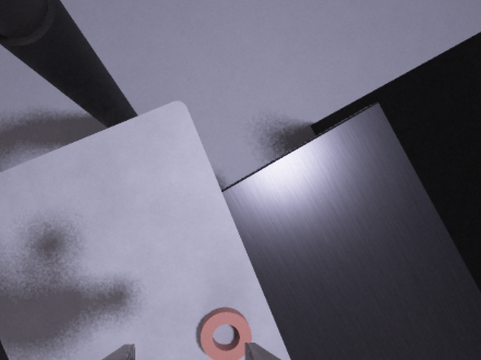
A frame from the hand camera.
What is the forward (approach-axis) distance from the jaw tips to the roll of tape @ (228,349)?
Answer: I'd say 288 millimetres.
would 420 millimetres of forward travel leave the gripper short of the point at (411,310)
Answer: no
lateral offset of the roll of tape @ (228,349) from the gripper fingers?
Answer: 45 millimetres right, approximately.
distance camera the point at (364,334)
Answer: Approximately 460 millimetres.
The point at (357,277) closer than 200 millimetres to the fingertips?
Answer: no
